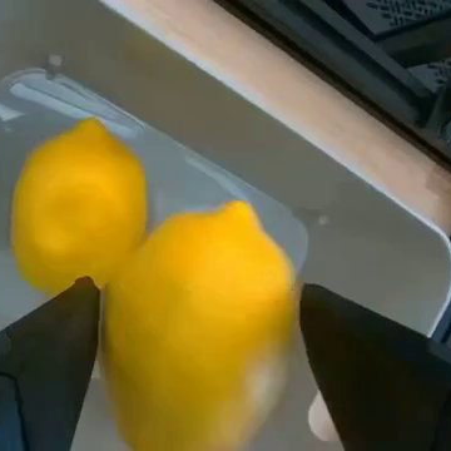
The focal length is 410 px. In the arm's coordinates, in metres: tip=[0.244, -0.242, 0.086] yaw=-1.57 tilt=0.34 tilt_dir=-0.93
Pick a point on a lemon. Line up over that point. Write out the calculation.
Lemon: pixel (196, 318)
Going straight down, the gripper lands at: (207, 296)
Gap right in the image ≈ -0.008 m
Gap up in the image ≈ 0.000 m
Image right, in the arm's axes = (cos(yaw), sin(yaw)) = (cos(-1.57), sin(-1.57)) = (0.001, -1.000)
Image up, in the arm's axes = (-sin(yaw), cos(yaw)) = (1.000, 0.001)
Move = gap right × image right + gap up × image up = -0.008 × (0.001, -1.000) + 0.000 × (1.000, 0.001) = (0.000, 0.008) m
Goal = tip + move = (0.244, -0.242) + (0.000, 0.008) = (0.244, -0.234) m
Length of the move = √(0.000² + 0.008²) = 0.008 m
Already lined up (within 0.02 m)? 0.008 < 0.02, so yes
